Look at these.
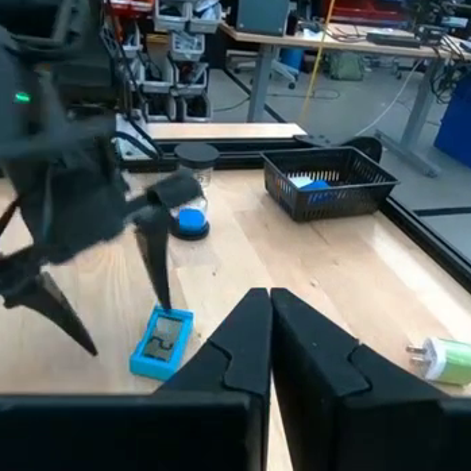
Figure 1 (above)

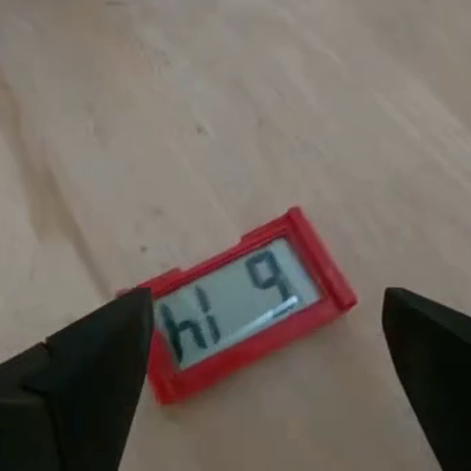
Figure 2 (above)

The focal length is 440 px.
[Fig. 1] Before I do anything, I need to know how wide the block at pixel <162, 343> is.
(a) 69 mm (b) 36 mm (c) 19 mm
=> b
